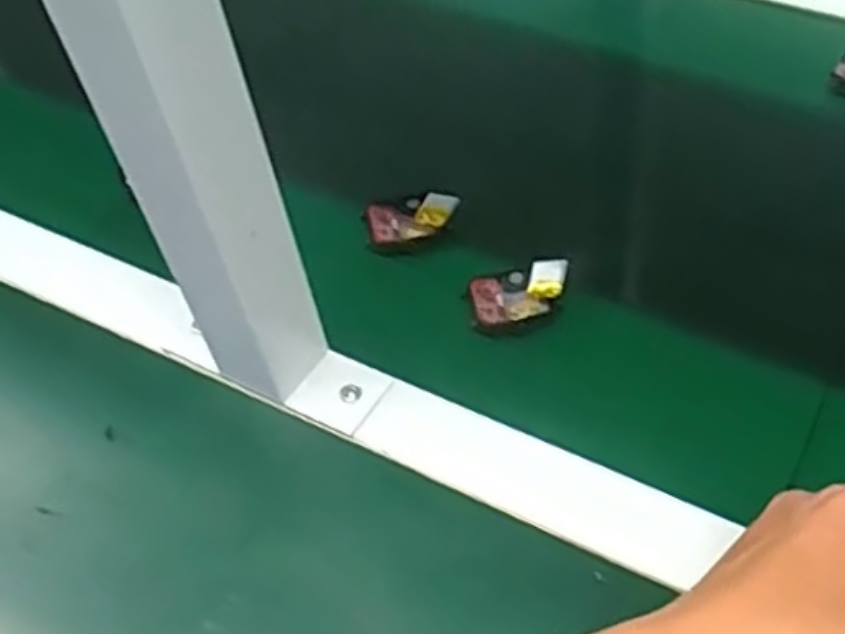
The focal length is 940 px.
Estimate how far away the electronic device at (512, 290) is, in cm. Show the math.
Edges: (469, 303), (567, 275)
Real span: about 5.4 cm
Apparent span = sqrt((567 - 469)^2 + (303 - 275)^2) = 102 px
Depth = focal length * real span / apparent span = 940 * 5.4 / 102 = 49.8 cm
